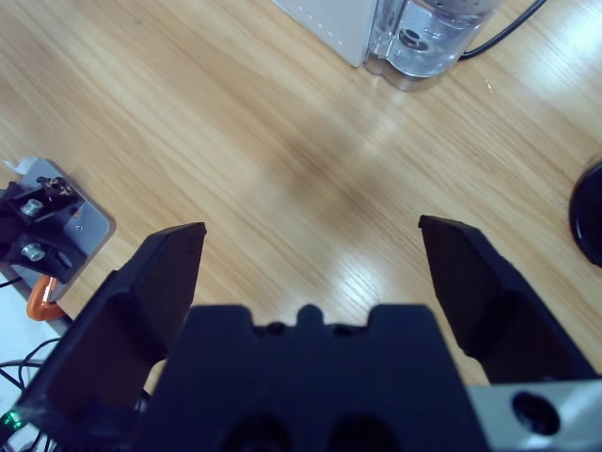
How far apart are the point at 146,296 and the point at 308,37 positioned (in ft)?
0.951

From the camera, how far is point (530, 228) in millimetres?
259

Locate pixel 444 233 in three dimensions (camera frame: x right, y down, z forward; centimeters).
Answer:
(4.9, -0.2, 10.1)

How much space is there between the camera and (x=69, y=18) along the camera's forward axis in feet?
0.929

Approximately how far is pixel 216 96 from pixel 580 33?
360 millimetres

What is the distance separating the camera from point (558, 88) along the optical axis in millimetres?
256

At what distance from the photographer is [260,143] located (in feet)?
0.896

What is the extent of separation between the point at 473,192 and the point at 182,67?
30.8 cm

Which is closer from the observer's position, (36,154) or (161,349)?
(161,349)

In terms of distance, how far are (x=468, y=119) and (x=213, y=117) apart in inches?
9.62

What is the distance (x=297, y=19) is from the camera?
0.264m

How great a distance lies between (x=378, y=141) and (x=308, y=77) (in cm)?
9.2

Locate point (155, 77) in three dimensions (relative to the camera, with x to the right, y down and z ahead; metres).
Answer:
(-0.154, -0.162, 0.278)

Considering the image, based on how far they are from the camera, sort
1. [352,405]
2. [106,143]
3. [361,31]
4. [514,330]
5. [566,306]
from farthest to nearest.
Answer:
[106,143]
[566,306]
[361,31]
[514,330]
[352,405]

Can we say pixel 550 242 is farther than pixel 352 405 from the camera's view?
Yes

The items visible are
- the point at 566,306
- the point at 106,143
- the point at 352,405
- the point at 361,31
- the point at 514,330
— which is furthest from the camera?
the point at 106,143

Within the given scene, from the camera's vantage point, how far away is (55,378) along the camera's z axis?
0.051 m

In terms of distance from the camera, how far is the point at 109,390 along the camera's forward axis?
2.59 inches

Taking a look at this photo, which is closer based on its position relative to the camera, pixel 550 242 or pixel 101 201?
pixel 550 242

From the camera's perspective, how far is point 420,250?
26.5 cm

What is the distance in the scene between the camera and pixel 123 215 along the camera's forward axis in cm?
28.2

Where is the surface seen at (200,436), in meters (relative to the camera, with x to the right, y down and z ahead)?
(-0.015, 0.028, 0.039)
